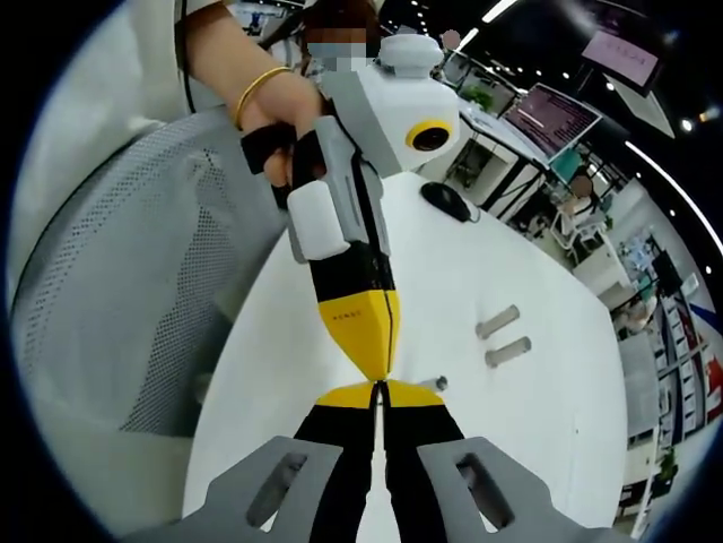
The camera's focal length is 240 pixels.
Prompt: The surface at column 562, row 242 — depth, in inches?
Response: 68.2 in

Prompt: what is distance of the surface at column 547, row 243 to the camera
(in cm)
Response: 264.7 cm

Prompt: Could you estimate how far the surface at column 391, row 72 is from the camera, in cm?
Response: 9.0 cm

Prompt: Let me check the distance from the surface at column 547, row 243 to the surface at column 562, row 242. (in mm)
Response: 1109 mm

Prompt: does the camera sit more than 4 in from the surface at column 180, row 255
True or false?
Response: true

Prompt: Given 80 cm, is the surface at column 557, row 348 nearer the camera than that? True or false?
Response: true

